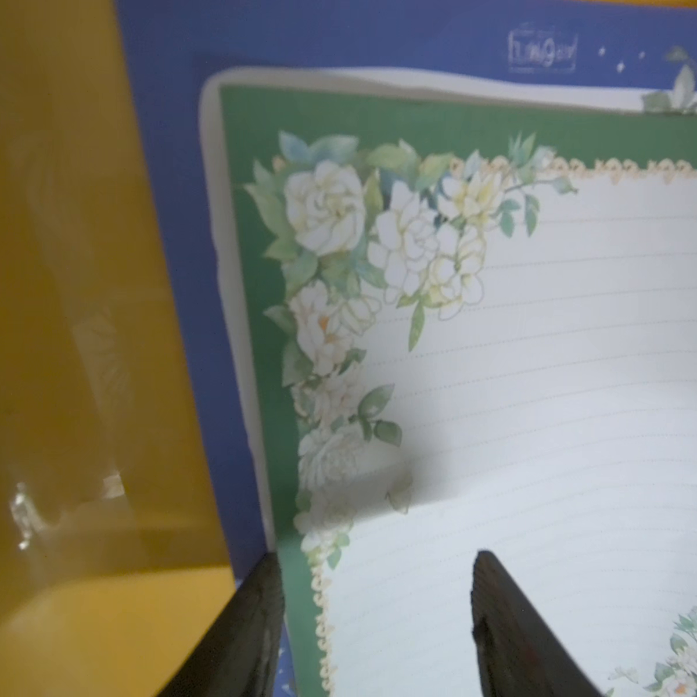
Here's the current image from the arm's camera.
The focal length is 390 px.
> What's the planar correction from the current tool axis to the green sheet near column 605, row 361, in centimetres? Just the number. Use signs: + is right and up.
(6.1, 3.8)
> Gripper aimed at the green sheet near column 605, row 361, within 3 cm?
no
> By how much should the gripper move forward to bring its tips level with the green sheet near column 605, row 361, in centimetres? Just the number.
2.9
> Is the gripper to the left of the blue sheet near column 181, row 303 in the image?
no
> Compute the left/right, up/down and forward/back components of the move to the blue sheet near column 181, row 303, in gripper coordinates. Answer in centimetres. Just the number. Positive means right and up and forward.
(-3.6, 6.2, 0.5)
